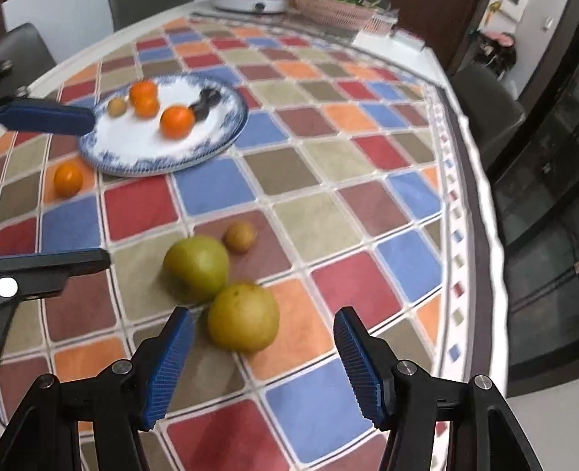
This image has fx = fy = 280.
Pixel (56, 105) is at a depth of 9.6 centimetres.
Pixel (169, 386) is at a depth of 8.2 centimetres.
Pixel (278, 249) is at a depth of 24.7 centimetres.
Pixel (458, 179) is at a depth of 37.2 centimetres.
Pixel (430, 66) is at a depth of 69.9 centimetres.
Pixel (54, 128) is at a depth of 9.9 centimetres.
